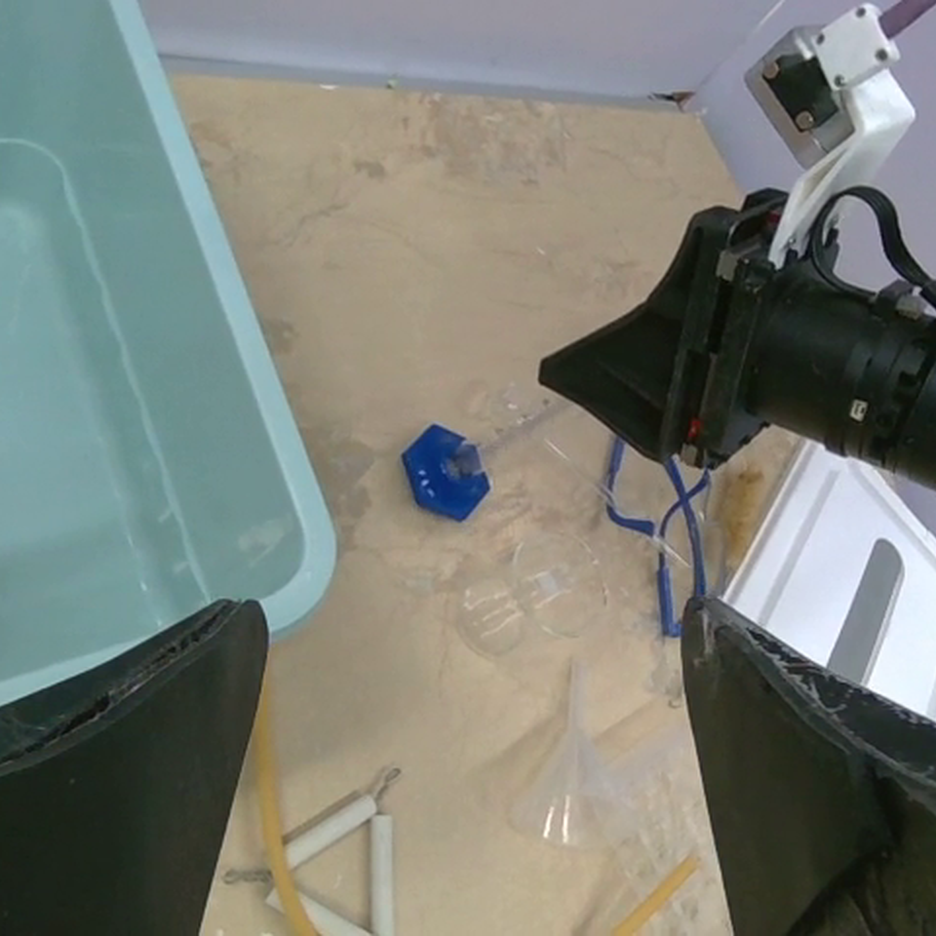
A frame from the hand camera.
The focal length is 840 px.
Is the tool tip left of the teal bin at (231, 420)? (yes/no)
no
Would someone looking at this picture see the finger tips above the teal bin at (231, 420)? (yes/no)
no
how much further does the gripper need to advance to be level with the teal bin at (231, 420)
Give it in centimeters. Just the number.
14.3
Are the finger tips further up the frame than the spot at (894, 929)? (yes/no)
yes
